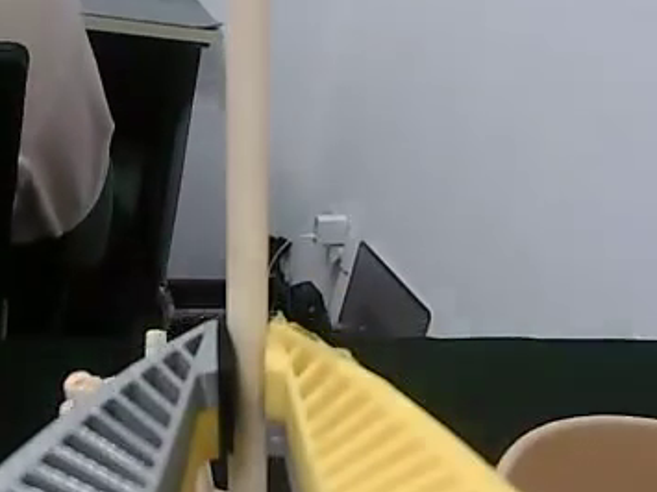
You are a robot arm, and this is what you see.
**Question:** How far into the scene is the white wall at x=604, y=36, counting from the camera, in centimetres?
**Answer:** 96.4 cm

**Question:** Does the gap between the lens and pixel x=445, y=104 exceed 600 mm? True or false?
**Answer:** True

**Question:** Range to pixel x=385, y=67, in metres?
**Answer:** 1.357 m

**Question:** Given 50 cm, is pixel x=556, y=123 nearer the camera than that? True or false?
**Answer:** False

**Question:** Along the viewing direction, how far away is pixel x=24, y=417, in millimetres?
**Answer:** 426 mm

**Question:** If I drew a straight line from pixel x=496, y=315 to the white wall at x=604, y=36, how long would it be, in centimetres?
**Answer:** 38.6 cm

